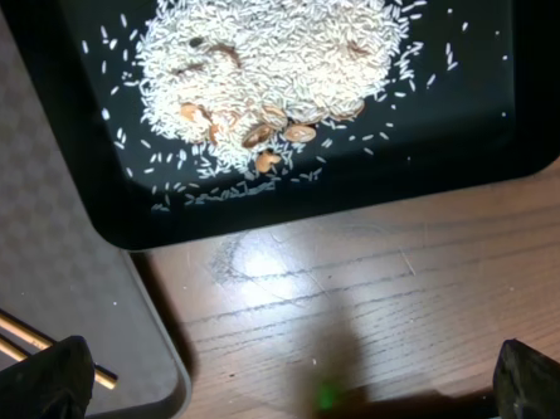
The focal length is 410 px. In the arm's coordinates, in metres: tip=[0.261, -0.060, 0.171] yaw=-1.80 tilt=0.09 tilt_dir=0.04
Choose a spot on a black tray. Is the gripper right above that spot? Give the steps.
Black tray: at (481, 132)
Going straight down, the gripper lands at: (296, 185)
Offset right in the picture ≈ 0.113 m
Offset up in the picture ≈ 0.036 m
Picture right, in the arm's axes = (cos(yaw), sin(yaw)) = (cos(-1.80), sin(-1.80)) = (-0.227, -0.974)
Picture up, in the arm's axes = (-sin(yaw), cos(yaw)) = (0.974, -0.227)
Move = offset right × picture right + offset up × picture up = 0.113 × (-0.227, -0.974) + 0.036 × (0.974, -0.227) = (0.009, -0.118) m
New position = tip + move = (0.261, -0.060) + (0.009, -0.118) = (0.270, -0.178) m
Distance to move = √(0.009² + (-0.118)²) = 0.118 m
Lined up (within 0.02 m)? 0.118 ≥ 0.02, so no
